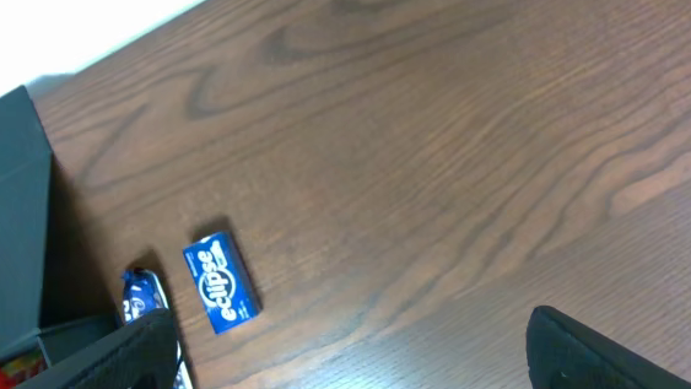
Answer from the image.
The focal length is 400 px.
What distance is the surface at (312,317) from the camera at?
around 34.2 cm
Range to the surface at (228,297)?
around 32.9 cm
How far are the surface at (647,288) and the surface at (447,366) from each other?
around 17.3 cm
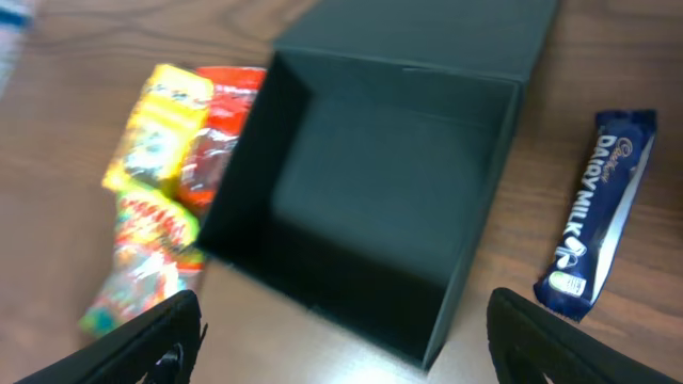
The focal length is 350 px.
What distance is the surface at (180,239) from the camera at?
around 35.2 cm
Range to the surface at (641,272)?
around 22.6 cm
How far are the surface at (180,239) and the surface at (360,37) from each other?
around 26.0 cm
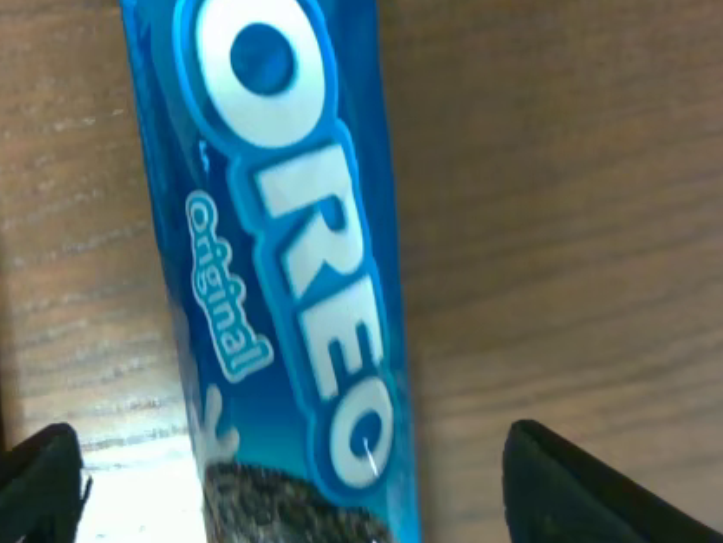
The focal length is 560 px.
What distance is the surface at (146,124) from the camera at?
around 9.5 cm
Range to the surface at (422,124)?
around 13.1 cm
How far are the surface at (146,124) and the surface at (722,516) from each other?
around 15.7 cm
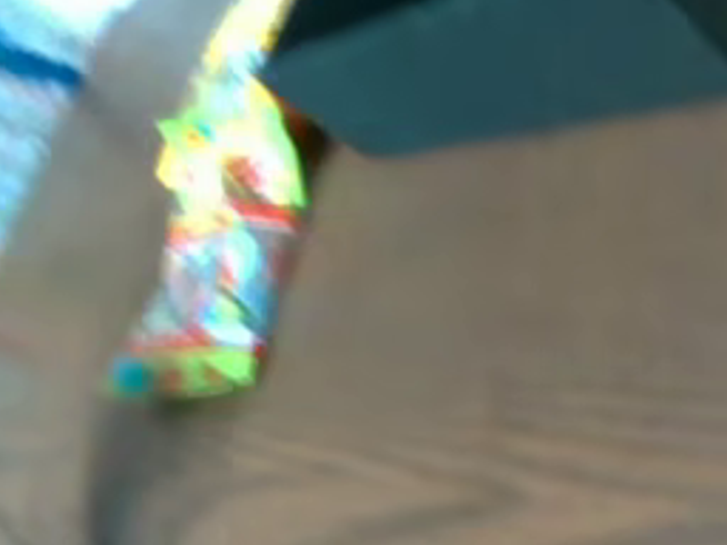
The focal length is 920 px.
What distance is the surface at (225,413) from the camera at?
around 45.2 cm
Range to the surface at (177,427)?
around 48.3 cm
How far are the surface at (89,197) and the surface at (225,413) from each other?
around 41.9 cm
